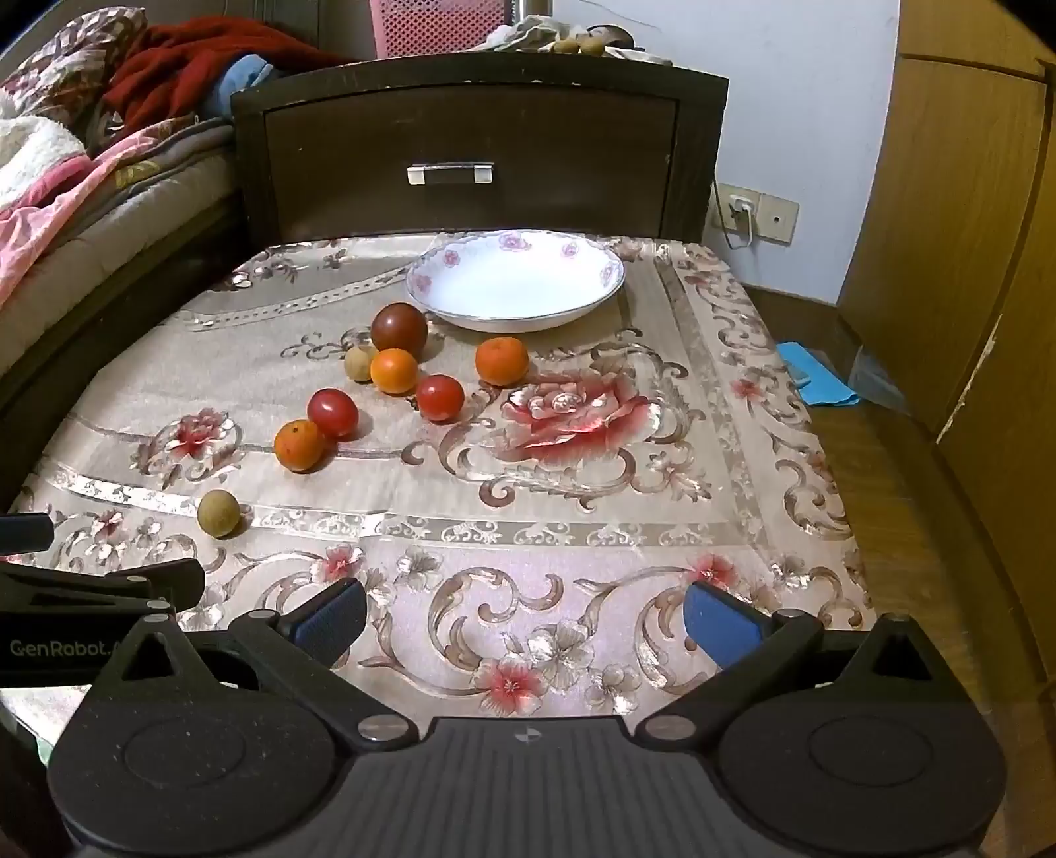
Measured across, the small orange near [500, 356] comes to 3.4 cm.
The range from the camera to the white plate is 41.1 cm.
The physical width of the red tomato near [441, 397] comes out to 2.9 cm.
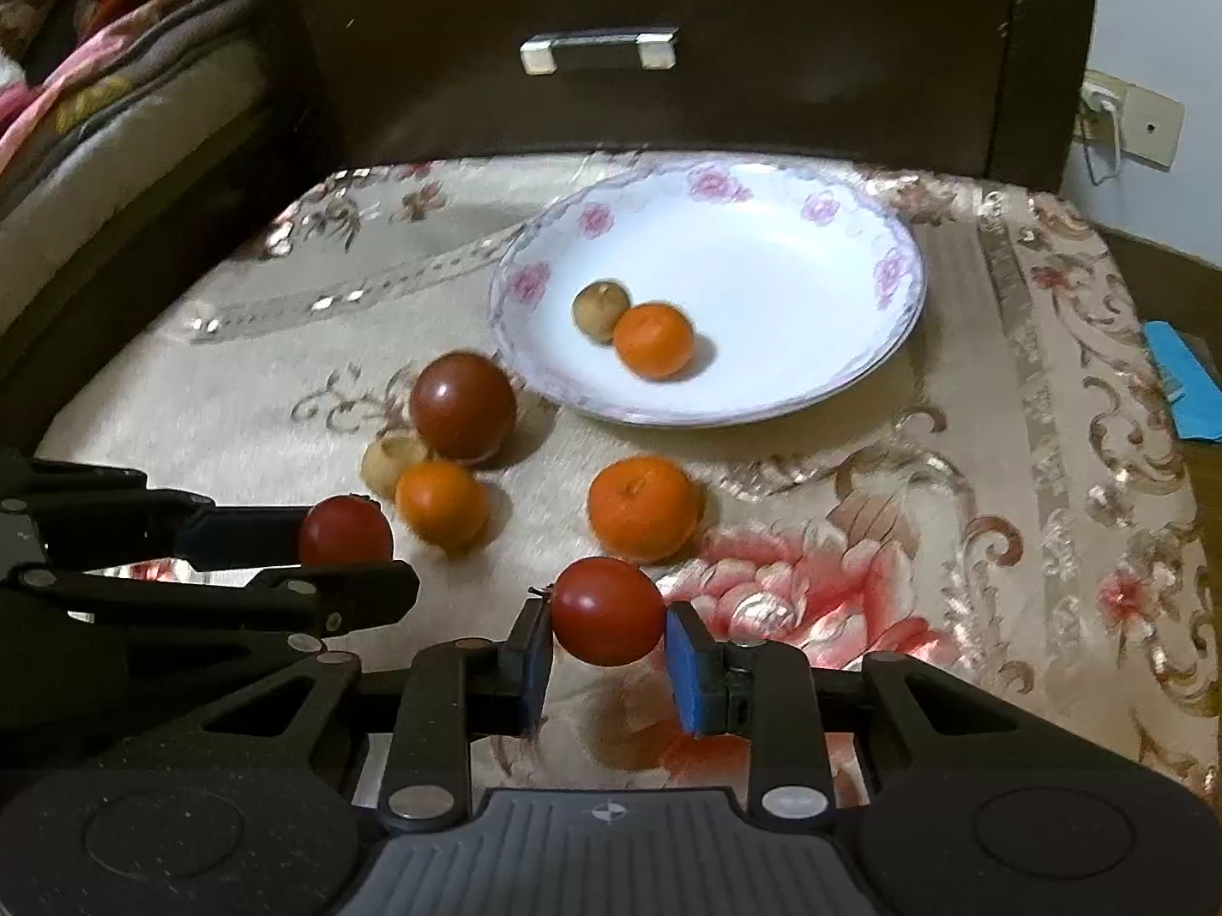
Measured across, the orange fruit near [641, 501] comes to 3.5 cm.
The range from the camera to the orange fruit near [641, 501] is 18.9 cm.
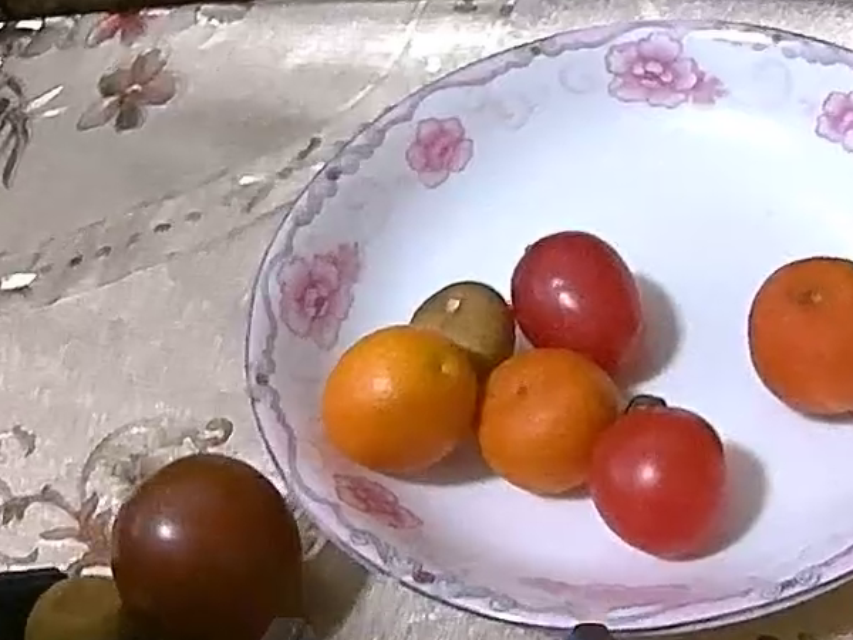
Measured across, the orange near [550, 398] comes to 2.5 cm.
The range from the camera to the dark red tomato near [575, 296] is 22.6 cm.
